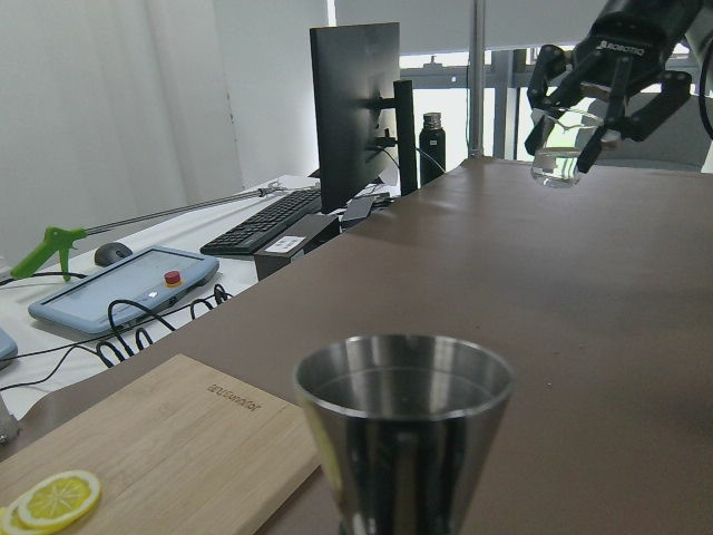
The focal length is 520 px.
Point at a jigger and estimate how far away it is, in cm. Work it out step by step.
Location: (412, 435)
Edges: (313, 435), (494, 435)
Span in the image = 494 - 313 = 181 px
True span: about 5.3 cm
Distance from the camera = focal length * true span / span in the image = 520 * 5.3 / 181 = 15.2 cm
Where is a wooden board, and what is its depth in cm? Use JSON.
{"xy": [194, 451], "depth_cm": 44.9}
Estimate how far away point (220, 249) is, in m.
1.151
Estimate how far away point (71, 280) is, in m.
1.109
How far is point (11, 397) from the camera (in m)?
0.750
